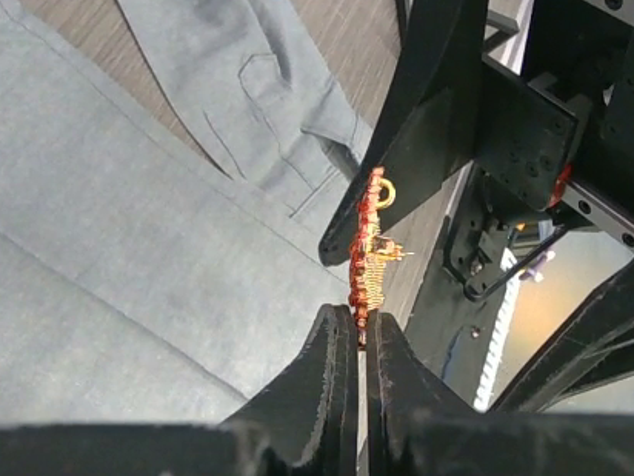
Measured from the camera, is the surface at <419, 396> farther than the surface at <73, 119>? True or false?
Answer: False.
Depth to the surface at <126, 462>, please. I need it in cm. Tell me briefly.
Answer: It's roughly 3.3 cm from the lens.
Find the distance between the surface at <413, 402> and the camera. I need it in cm. Tell me briefly.
Answer: 8.3 cm or so.
Measure the surface at <126, 462> to the surface at <88, 294>, straight line. I need it in cm. Tell me briefly.
Answer: 29.3 cm
